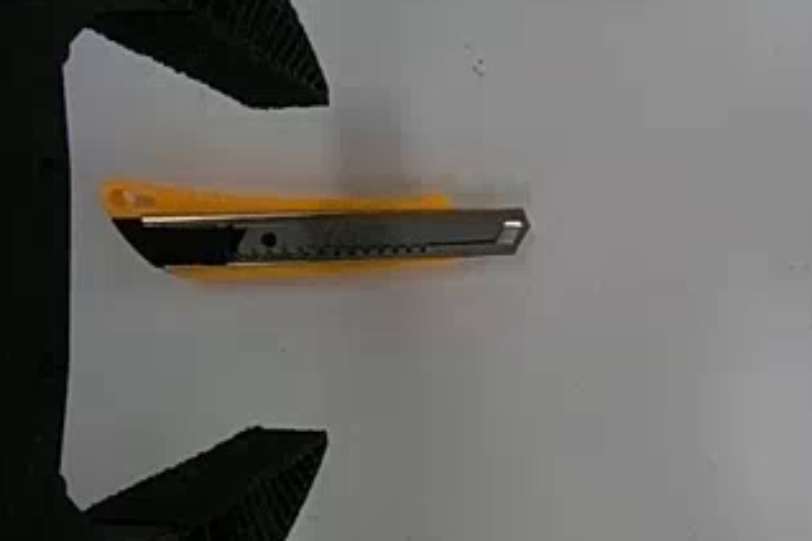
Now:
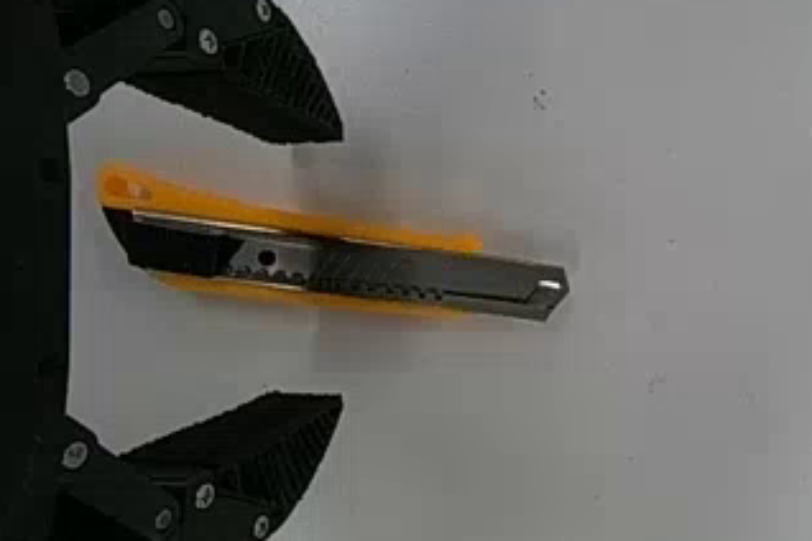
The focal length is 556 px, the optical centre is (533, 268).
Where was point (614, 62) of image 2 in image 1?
[535, 26]
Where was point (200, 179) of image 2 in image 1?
[189, 182]
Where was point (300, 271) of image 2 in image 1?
[301, 247]
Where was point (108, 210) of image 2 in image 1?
[118, 221]
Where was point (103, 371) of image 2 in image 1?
[135, 365]
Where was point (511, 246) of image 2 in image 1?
[474, 197]
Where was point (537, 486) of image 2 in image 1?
[528, 392]
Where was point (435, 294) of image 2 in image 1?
[419, 247]
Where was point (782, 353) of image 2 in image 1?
[708, 250]
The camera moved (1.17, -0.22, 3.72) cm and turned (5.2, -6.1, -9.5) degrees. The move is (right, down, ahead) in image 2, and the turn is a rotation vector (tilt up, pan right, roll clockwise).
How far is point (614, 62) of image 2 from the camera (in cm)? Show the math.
Same point in image 1: (535, 26)
Lens distortion: small
Without the rotation = (535, 26) rotated by (-5.2, 6.1, 9.5) degrees = (628, 90)
Shift in y = 90 - 62 = 28 px
Pixels from centre = 90 - 268 = -178 px
Depth = (focal length * move down - pixels from centre * move ahead) / shift = (556 * (-0.22) - (-178) * 3.72) / 28 = (-122.32 - (-662.16)) / 28 = 539.84 / 28 = 19.3 cm
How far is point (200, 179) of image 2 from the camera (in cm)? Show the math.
Same point in image 1: (189, 182)
Lens distortion: small
Without the rotation = (189, 182) rotated by (-5.2, 6.1, 9.5) degrees = (283, 189)
Shift in x = 283 - 200 = 83 px
Pixels from centre = 283 - 533 = -250 px
Depth = (focal length * move right - pixels from centre * move ahead) / shift = (556 * 1.17 - (-250) * 3.72) / 83 = (650.52 - (-930)) / 83 = 1580.52 / 83 = 19.0 cm
